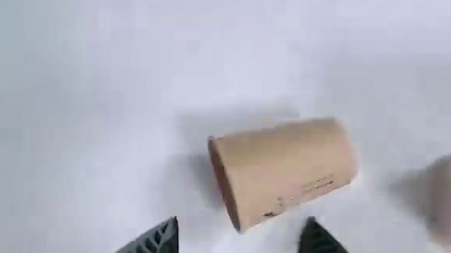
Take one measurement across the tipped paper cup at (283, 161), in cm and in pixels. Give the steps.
Physical size ≈ 5.8 cm
Edge pixels: (272, 127), (297, 204)
Size in the image = √((297 - 272)² + (204 - 127)²) = 81 px
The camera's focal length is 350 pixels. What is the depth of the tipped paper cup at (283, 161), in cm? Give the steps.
Distance from the camera = focal length · physical size / size in the image = 350 · 5.8 / 81 = 25.1 cm
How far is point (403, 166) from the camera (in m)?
0.284
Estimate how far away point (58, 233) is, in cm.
31.6
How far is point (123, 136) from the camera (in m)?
0.319
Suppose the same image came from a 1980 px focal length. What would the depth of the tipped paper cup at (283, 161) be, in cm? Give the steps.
Distance from the camera = focal length · physical size / size in the image = 1980 · 5.8 / 81 = 141.8 cm
